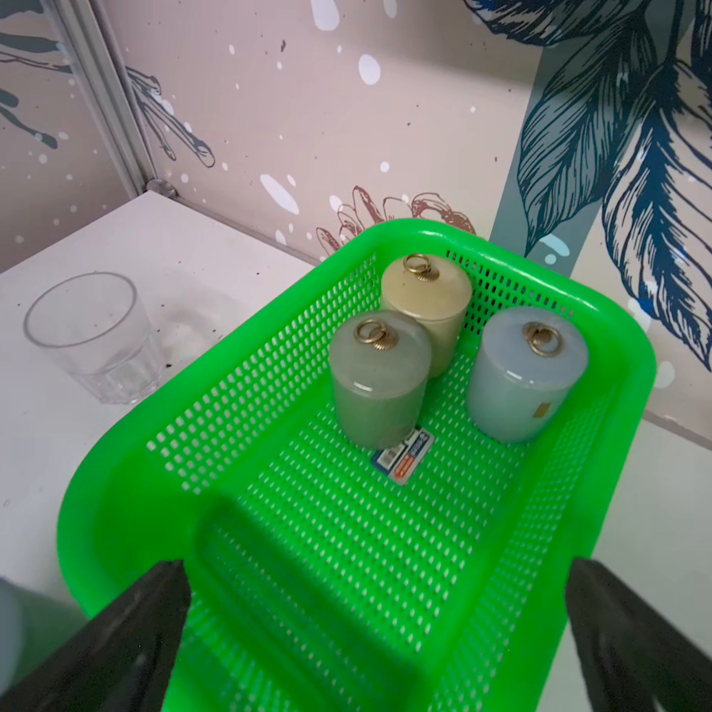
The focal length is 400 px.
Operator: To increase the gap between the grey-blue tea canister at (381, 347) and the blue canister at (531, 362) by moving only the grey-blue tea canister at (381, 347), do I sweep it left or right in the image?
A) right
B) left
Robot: B
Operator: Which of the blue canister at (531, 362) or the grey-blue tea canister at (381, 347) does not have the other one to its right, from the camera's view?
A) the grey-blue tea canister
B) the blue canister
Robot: B
